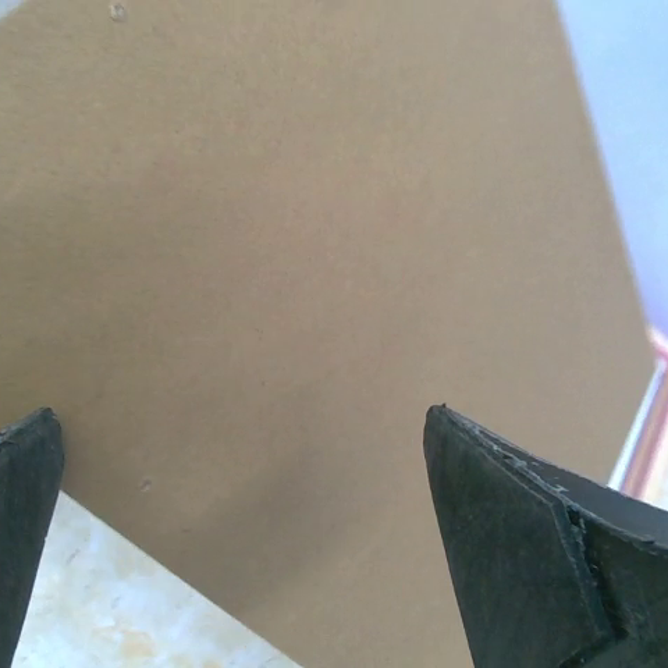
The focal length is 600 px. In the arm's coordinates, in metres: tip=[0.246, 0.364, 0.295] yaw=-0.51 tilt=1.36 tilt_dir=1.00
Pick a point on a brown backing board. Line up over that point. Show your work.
Brown backing board: at (219, 223)
Where the gripper would land: (215, 452)
Offset right in the image ≈ -0.009 m
Offset up in the image ≈ 0.056 m
Image right, in the arm's axes = (cos(yaw), sin(yaw)) = (cos(-0.51), sin(-0.51)) = (0.873, -0.488)
Image up, in the arm's axes = (-sin(yaw), cos(yaw)) = (0.488, 0.873)
Move = offset right × image right + offset up × image up = -0.009 × (0.873, -0.488) + 0.056 × (0.488, 0.873) = (0.019, 0.053) m
Target = tip + move = (0.246, 0.364) + (0.019, 0.053) = (0.265, 0.417) m
Distance to move = √(0.019² + 0.053²) = 0.056 m
Lined up already (within 0.02 m)? 0.056 ≥ 0.02, so no
